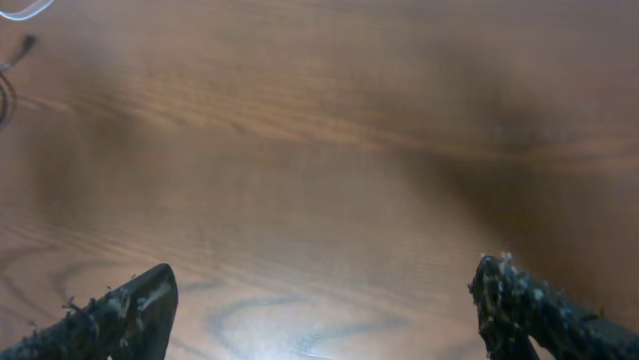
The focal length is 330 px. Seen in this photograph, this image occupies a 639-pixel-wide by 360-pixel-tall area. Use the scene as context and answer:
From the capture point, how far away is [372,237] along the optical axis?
356 mm

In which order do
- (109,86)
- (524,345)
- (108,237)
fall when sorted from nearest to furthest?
(524,345) < (108,237) < (109,86)

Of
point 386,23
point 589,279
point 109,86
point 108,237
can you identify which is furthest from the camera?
point 109,86

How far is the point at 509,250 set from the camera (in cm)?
33.4

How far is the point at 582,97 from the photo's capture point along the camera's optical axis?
0.37 meters

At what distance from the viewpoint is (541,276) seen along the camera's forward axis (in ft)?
1.06

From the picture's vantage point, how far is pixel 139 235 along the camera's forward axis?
390 mm

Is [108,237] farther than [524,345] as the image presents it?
Yes

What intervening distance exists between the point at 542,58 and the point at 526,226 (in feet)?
0.68

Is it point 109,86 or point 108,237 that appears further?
point 109,86

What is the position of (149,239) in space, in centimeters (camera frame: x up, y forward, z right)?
(-7.1, 38.7, -20.3)

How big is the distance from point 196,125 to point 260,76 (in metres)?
0.11

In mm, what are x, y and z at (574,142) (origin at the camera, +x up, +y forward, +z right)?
(41, 358, 280)

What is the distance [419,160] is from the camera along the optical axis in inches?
14.71

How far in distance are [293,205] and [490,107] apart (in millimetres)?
256

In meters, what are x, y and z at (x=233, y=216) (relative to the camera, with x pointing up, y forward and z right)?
(-0.042, 0.383, -0.101)

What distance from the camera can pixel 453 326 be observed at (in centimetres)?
32.1

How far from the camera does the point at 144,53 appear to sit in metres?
0.47

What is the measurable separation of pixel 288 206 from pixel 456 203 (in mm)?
185

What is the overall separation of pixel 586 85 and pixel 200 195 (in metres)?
0.47

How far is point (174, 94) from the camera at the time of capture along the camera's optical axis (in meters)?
0.44

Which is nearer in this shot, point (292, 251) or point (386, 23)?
point (292, 251)

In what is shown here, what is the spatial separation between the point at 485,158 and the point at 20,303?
56.7 cm
